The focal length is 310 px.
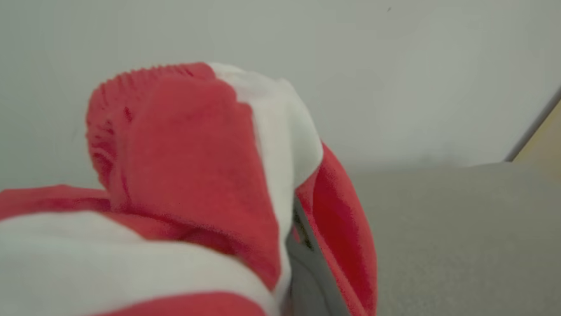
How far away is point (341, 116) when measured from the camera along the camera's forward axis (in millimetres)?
456

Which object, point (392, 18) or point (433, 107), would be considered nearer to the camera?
point (392, 18)

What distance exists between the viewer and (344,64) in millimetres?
405

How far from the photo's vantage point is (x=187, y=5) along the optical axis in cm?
28.9

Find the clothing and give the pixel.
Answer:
(173,183)

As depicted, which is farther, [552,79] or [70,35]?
[552,79]

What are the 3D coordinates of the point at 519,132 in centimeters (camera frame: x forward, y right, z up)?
(75.8, 58.4, 6.4)

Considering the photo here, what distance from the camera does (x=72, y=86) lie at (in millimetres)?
282

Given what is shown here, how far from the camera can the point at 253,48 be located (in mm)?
340

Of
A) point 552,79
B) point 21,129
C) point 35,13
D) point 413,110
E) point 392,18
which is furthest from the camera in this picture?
point 552,79

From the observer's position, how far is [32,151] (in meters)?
0.295

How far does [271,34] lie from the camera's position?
34.0 centimetres

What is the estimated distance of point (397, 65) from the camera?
0.447m

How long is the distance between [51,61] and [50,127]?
6.5 centimetres

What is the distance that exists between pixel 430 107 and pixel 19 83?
1.826ft

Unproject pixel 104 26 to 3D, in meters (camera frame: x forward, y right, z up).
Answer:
(0.268, -0.153, 0.114)

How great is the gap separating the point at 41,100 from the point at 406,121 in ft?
1.635

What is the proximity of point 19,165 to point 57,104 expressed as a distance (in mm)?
79
